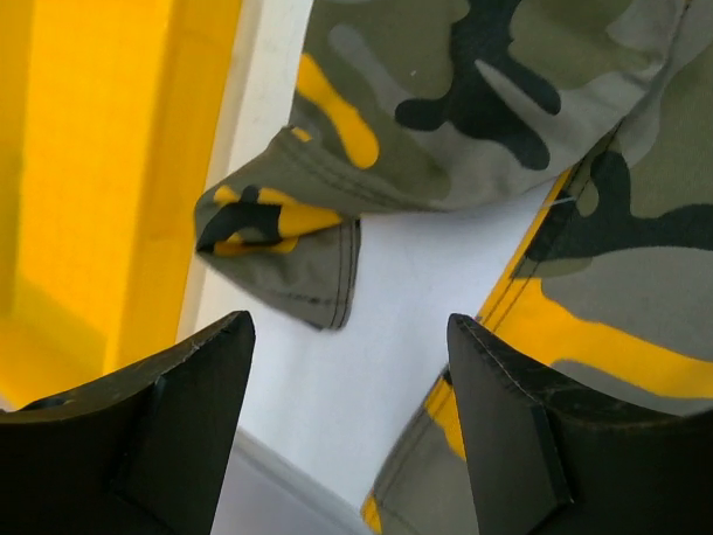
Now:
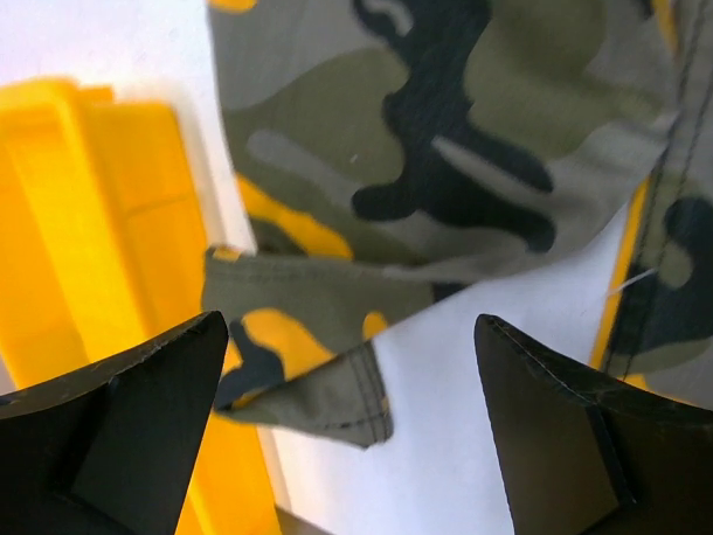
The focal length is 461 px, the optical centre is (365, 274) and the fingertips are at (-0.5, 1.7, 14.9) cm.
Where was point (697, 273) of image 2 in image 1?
[599, 208]
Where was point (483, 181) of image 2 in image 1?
[507, 100]
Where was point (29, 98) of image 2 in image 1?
out of view
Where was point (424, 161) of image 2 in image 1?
[465, 78]
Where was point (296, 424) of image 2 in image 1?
[270, 287]
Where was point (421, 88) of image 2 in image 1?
[476, 21]
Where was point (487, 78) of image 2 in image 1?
[528, 25]
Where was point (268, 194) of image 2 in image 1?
[328, 80]
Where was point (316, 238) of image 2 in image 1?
[353, 131]
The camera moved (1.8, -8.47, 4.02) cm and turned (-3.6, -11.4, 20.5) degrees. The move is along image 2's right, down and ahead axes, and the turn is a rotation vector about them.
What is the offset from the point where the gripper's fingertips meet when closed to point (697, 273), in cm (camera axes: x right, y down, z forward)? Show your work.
In image 1: (599, 208)
Lens distortion: small
Without the rotation = (599, 208) rotated by (3.6, 11.4, -20.5) degrees = (681, 61)
Disparity in y = 61 - 273 = -212 px
Pixels from centre = 61 - 274 = -213 px
Depth = (focal length * move down - pixels from centre * move ahead) / disparity = (461 * (-8.47) - (-213) * 4.02) / (-212) = (-3904.67 - (-856.26)) / (-212) = -3048.41 / (-212) = 14.4 cm
Right of the camera: about 10.6 cm
Down from the camera: about 0.0 cm
Offset = (right, down, depth) - fingertips = (10.6, 0.0, 14.4) - (-0.5, 1.7, 14.9) = (11.1, -1.7, -0.5) cm
Between the fingers? no
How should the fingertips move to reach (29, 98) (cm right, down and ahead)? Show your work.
In image 1: out of view, so can't triangulate
Depth by eye: about 20.5 cm
Right of the camera: about -15.2 cm
Down from the camera: about -7.9 cm
Offset = (right, down, depth) - fingertips = (-15.2, -7.9, 20.5) - (-0.5, 1.7, 14.9) = (-14.7, -9.6, 5.6) cm
Between the fingers? no
